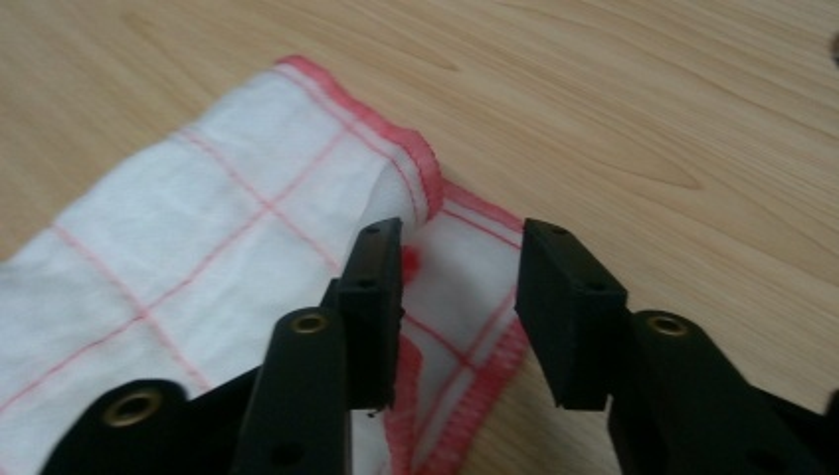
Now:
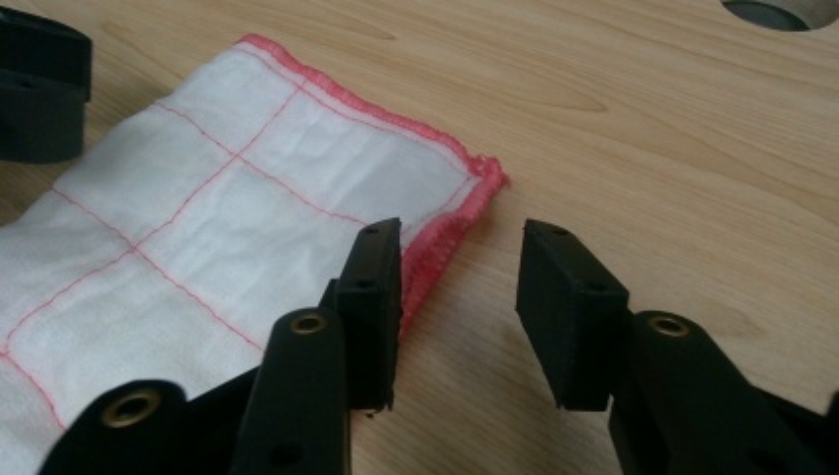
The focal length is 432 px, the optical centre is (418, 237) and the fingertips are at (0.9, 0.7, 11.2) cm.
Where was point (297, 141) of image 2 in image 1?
[341, 194]
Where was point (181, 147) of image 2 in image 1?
[206, 190]
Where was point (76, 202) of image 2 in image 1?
[77, 244]
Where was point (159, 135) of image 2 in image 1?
[182, 172]
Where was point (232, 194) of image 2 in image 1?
[261, 257]
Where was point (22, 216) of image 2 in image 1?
[12, 260]
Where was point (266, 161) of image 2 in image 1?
[302, 217]
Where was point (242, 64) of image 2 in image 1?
[284, 93]
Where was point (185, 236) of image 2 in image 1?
[203, 304]
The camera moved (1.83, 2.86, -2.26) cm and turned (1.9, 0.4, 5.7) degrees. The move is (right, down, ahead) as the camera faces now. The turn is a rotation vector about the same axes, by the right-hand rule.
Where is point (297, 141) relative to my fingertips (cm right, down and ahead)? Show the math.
Match in image 1: (341, 194)
Lens distortion: small
With the camera's turn undone = (341, 194) rotated by (-1.9, -0.4, -5.7) degrees = (335, 216)
Disparity in y = 216 − 141 = 75 px
Pixels from centre = 216 − 237 = -21 px
Depth = (focal length × move down − pixels from centre × move ahead) ÷ disparity = (432 × 2.86 − (-21) × (-2.26)) ÷ 75 = (1235.52 − 47.46) ÷ 75 = 1188.06 ÷ 75 = 15.8 cm
Right of the camera = (x − centre x) × depth ÷ focal length = (297 − 418) × 15.8 ÷ 432 = -4.4 cm
Down from the camera = (y − centre y) × depth ÷ focal length = (141 − 237) × 15.8 ÷ 432 = -3.5 cm
From the fingertips = (right, down, depth) − fingertips = (-4.4, -3.5, 15.8) − (0.9, 0.7, 11.2) = (-5.3, -4.2, 4.6) cm
Between the fingers? no
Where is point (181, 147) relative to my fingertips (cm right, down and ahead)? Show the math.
Match in image 1: (206, 190)
Lens distortion: small
With the camera's turn undone = (206, 190) rotated by (-1.9, -0.4, -5.7) degrees = (200, 226)
Disparity in y = 226 − 147 = 79 px
Pixels from centre = 226 − 237 = -11 px
Depth = (focal length × move down − pixels from centre × move ahead) ÷ disparity = (432 × 2.86 − (-11) × (-2.26)) ÷ 79 = (1235.52 − 24.86) ÷ 79 = 1210.66 ÷ 79 = 15.3 cm
Right of the camera ≈ -8.5 cm
Down from the camera ≈ -3.2 cm
From the fingertips = (right, down, depth) − fingertips = (-8.5, -3.2, 15.3) − (0.9, 0.7, 11.2) = (-9.4, -3.9, 4.1) cm
Between the fingers? no
